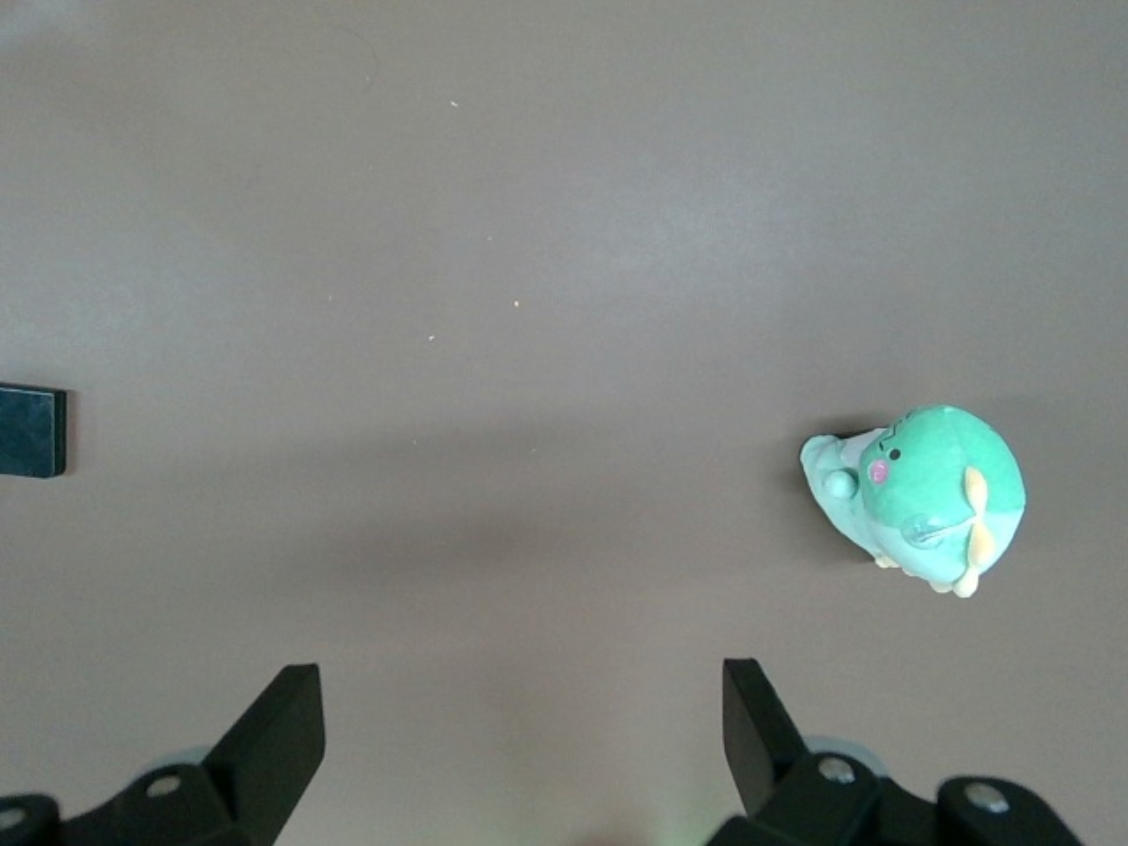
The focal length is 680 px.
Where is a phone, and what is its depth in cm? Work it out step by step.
Location: (32, 432)
Edges: (32, 476), (34, 388)
Size in the image = sqrt((34 - 32)^2 + (476 - 388)^2) = 88 px
Real size ≈ 8.4 cm
Distance from the camera = focal length * real size / size in the image = 680 * 8.4 / 88 = 64.9 cm
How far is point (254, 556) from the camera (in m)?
0.657
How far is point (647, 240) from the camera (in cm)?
59.9
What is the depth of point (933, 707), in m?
0.655
